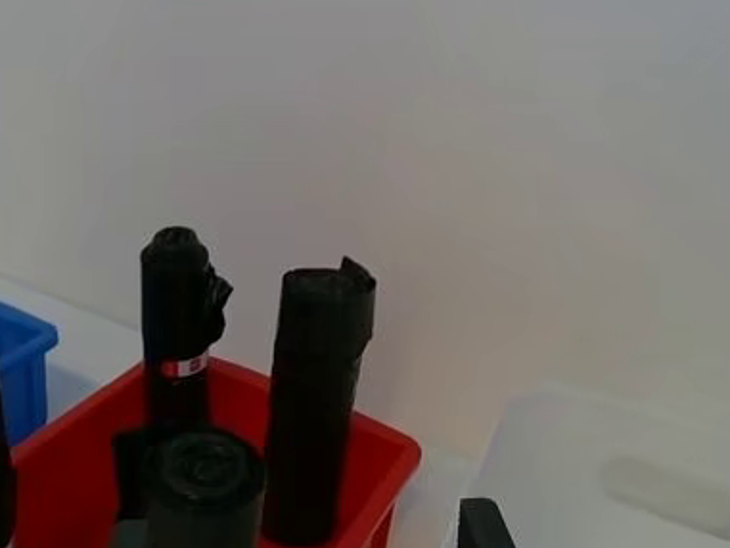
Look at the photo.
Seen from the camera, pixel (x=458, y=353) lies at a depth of 50.9cm.
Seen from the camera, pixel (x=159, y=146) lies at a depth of 54.2cm.
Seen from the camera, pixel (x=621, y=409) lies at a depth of 40.8cm.
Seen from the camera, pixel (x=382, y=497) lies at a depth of 38.2cm.
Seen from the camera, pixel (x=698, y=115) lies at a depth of 40.4cm.
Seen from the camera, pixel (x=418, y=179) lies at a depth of 47.5cm.
